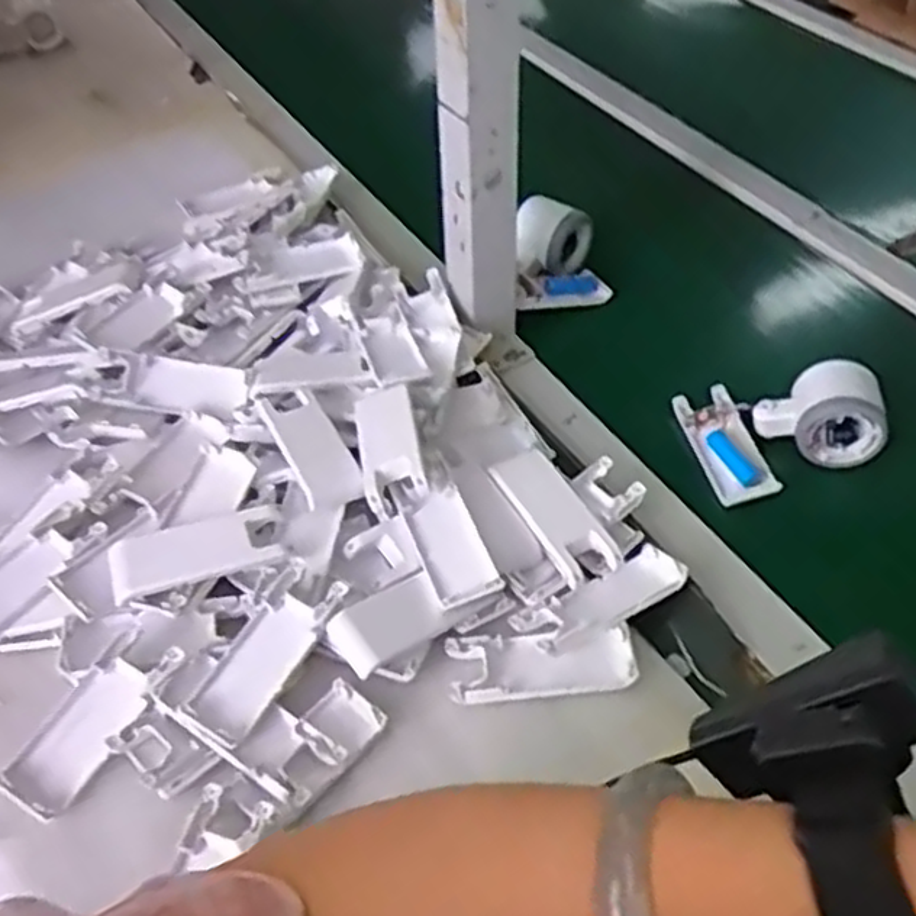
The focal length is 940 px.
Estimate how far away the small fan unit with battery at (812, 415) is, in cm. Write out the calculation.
Edges: (692, 451), (883, 398)
Real span ≈ 13.8 cm
Span in pixels = √((883 - 692)² + (451 - 398)²) = 198 px
Depth = focal length · real span / span in pixels = 940 · 13.8 / 198 = 65.5 cm
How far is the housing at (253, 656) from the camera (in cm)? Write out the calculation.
Edges: (339, 584), (215, 741)
Real span ≈ 11.0 cm
Span in pixels = √((339 - 215)² + (741 - 584)²) = 200 px
Depth = focal length · real span / span in pixels = 940 · 11.0 / 200 = 51.7 cm
